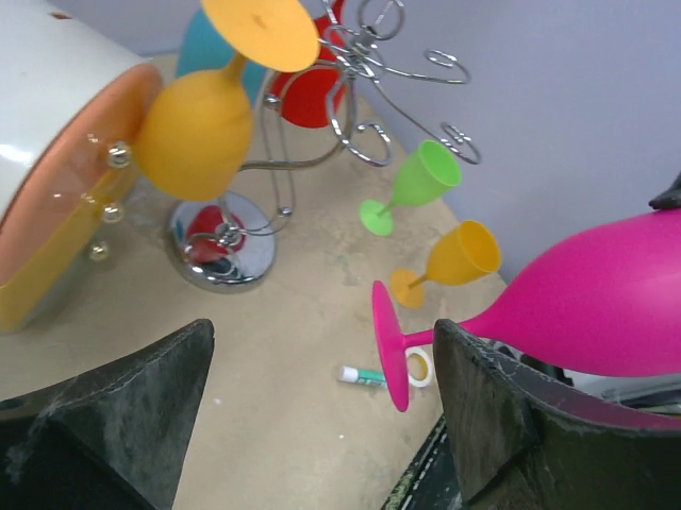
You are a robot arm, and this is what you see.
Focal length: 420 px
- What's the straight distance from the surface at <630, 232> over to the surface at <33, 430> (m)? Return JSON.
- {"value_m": 0.225}
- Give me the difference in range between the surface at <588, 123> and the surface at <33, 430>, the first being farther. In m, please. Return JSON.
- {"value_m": 0.637}
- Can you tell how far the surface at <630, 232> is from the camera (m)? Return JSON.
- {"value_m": 0.192}
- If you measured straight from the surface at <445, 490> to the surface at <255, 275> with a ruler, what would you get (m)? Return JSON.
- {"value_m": 0.394}
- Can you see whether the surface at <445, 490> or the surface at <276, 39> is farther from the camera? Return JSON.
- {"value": "surface at <445, 490>"}
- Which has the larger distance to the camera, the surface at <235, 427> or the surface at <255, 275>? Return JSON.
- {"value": "surface at <255, 275>"}
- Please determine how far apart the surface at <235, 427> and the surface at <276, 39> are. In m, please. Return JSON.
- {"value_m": 0.393}
